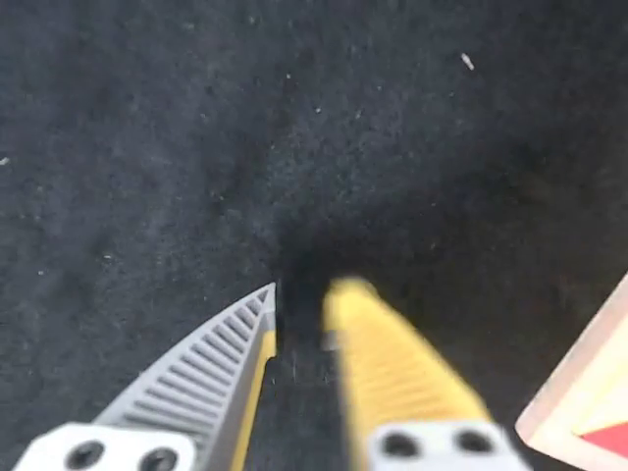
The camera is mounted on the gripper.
Tell me how far into the scene the spot at pixel x=526, y=69 sits, measured from the camera. I need it in millimetres. Tell me briefly. 109 mm or so.
Tell me how far into the scene the spot at pixel x=525, y=183 sits, measured from the camera. I need it in millimetres. Tell me briefly. 117 mm or so.
Tell me how far into the scene the spot at pixel x=448, y=71 sits, measured from the camera. I need it in millimetres. Tell me briefly. 109 mm or so.
Tell me how far into the scene the spot at pixel x=199, y=438 sits, measured from the camera. I need it in millimetres. Tell me briefly. 75 mm or so.
Tell me how far into the scene the spot at pixel x=288, y=348 sits, measured from the camera. I need it in millimetres. Tell me briefly. 131 mm or so.
Tell me how far into the scene the spot at pixel x=523, y=399 sits, measured from the camera. I need it in millimetres. Tell me briefly. 137 mm or so.
